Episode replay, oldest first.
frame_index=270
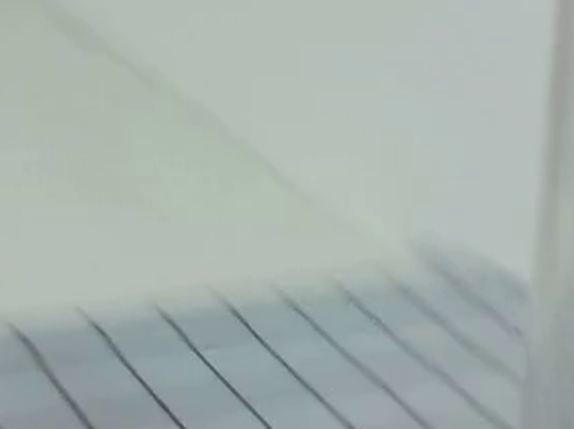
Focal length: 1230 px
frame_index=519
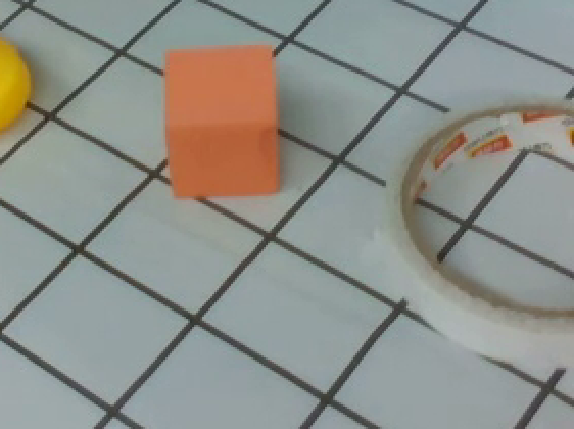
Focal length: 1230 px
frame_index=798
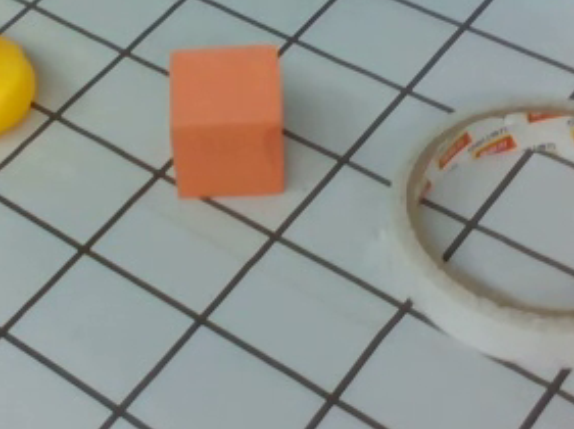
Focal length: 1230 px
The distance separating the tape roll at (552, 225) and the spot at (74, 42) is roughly 7.4 inches.
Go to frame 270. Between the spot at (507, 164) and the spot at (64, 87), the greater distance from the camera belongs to the spot at (64, 87).
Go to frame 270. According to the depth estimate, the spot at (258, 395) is 23.3 inches from the camera.
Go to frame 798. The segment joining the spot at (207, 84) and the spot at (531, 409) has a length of 5.5 inches.
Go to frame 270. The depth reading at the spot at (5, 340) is 22.9 inches.
